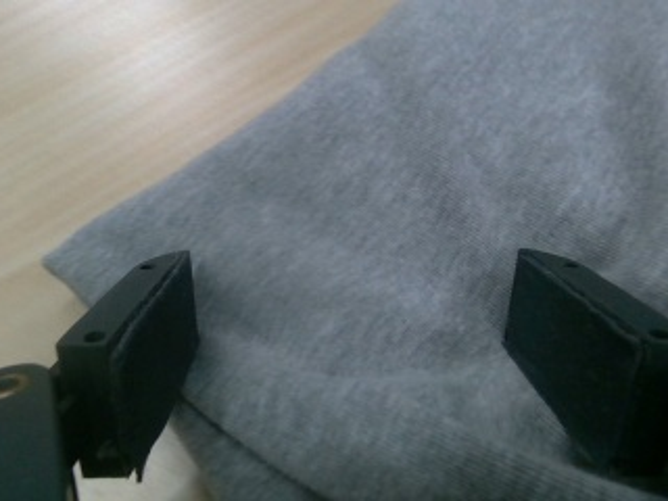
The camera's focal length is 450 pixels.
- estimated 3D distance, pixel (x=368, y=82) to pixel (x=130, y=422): 0.105 metres
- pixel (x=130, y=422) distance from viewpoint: 0.066 metres
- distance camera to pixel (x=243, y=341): 0.090 metres
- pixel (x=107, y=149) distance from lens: 0.142 metres
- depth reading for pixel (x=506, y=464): 0.078 metres
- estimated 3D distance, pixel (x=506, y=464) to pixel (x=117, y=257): 0.084 metres
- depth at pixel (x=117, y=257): 0.094 metres
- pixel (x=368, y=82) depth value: 0.130 metres
